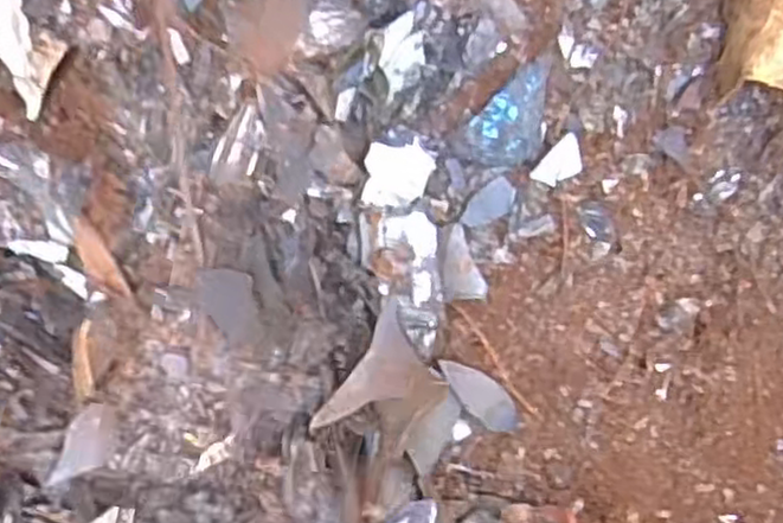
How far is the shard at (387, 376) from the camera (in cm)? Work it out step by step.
Opposite edges: (393, 304), (313, 429)
Physical span ≈ 11.4 cm
Span in pixels = √((393 − 313)² + (429 − 304)²) = 148 px
Focal length ≈ 840 px
Depth = focal length × physical span / span in pixels = 840 × 11.4 / 148 = 64.7 cm
